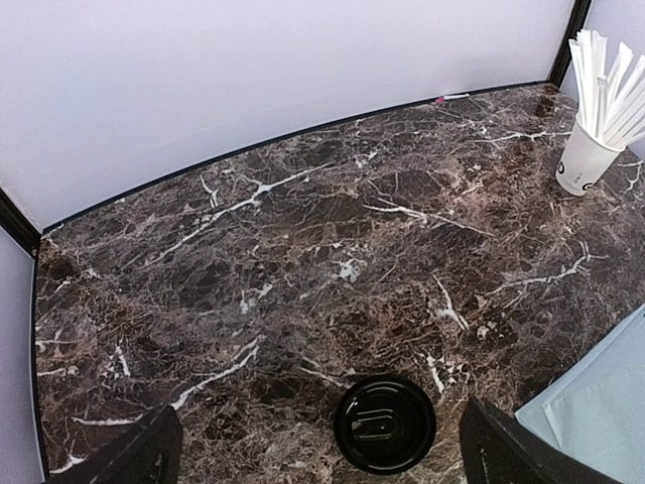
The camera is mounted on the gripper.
Would nudging the loose black lid a little to the left in the camera's view make the gap between the loose black lid and the gripper larger or smaller?
1: smaller
2: larger
=> 1
Judged from the camera's view, is the sentence 'the loose black lid is not on the gripper's right' false or true?
1: false
2: true
=> 1
Which way should the gripper drift, left or right, to steer clear of the bag at pixel (595, 413)?
1: left
2: right
=> 1
